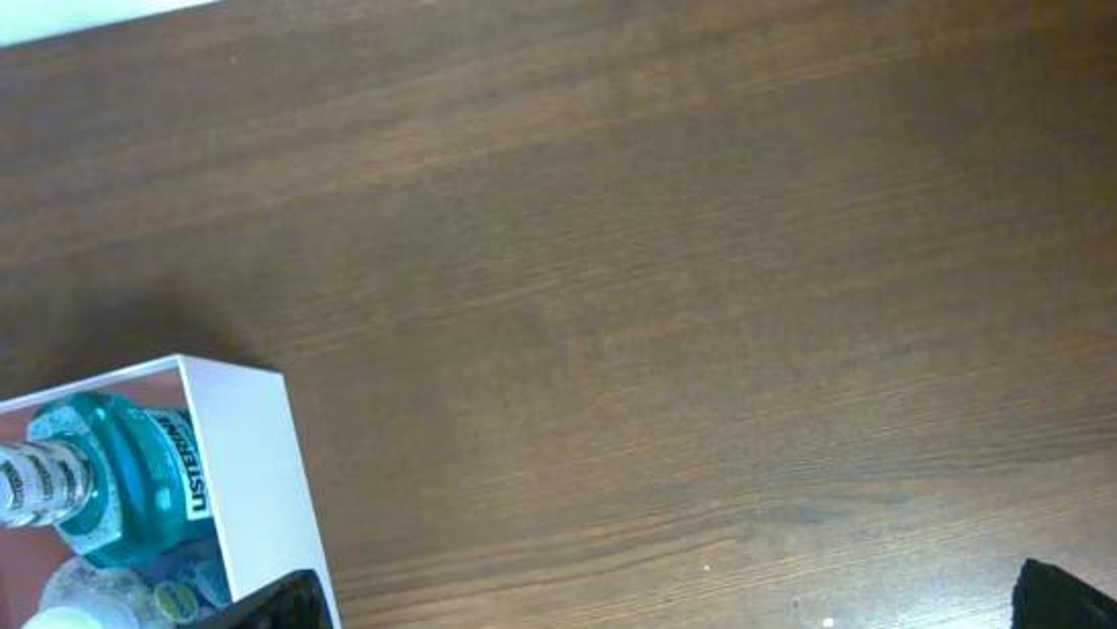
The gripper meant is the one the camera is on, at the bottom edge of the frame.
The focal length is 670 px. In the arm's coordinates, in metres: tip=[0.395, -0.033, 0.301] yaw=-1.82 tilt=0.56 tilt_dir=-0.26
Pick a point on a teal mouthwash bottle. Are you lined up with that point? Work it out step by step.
Teal mouthwash bottle: at (103, 478)
Spot straight below the gripper: (644, 491)
Gap right in the picture ≈ -0.230 m
Gap up in the picture ≈ 0.011 m
Picture right, in the arm's axes = (cos(yaw), sin(yaw)) = (cos(-1.82), sin(-1.82)) = (-0.247, -0.969)
Picture up, in the arm's axes = (-sin(yaw), cos(yaw)) = (0.969, -0.247)
Move = gap right * picture right + gap up * picture up = -0.230 * (-0.247, -0.969) + 0.011 * (0.969, -0.247) = (0.067, 0.220) m
Goal = tip + move = (0.395, -0.033) + (0.067, 0.220) = (0.462, 0.187) m
Length of the move = sqrt(0.067^2 + 0.220^2) = 0.230 m
Lined up (within 0.02 m)? 0.230 >= 0.02, so no
